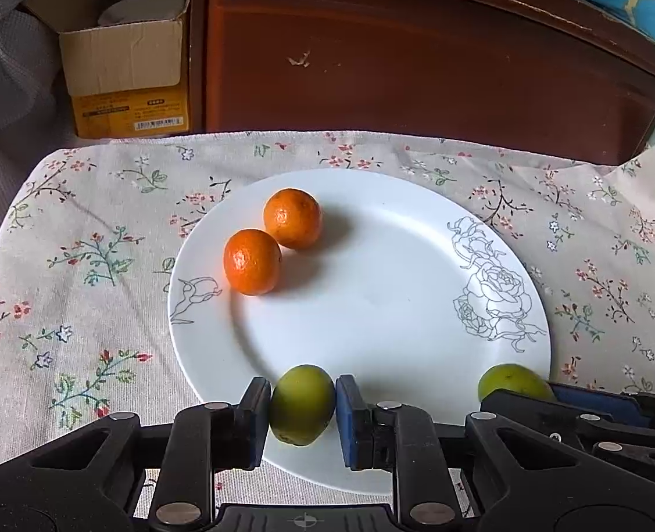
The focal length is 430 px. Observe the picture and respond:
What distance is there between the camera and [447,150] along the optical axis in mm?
346

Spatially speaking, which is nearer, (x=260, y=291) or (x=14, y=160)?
(x=260, y=291)

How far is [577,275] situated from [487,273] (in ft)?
0.32

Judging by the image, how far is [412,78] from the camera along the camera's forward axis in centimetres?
30.0

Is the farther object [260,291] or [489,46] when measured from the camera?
[489,46]

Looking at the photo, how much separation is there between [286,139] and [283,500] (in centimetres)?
24.9

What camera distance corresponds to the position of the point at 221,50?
10.30 inches

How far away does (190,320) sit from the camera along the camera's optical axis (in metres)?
0.20

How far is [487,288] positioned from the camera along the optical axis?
0.813 feet

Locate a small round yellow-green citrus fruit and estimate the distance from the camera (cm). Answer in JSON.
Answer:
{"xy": [301, 405], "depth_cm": 14.1}

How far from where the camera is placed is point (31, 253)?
21.3cm

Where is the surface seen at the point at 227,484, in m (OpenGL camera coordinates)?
(-0.041, -0.090, -0.159)

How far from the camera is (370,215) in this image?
0.909 ft

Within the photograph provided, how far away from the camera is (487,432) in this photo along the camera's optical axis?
0.09 meters

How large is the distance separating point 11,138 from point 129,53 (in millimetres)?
152

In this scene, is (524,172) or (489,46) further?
(524,172)

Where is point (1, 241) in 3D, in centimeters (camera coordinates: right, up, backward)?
(-20.4, 1.8, -21.6)

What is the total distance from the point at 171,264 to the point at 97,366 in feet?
0.24

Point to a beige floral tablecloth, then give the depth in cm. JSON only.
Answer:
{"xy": [74, 254], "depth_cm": 22.0}
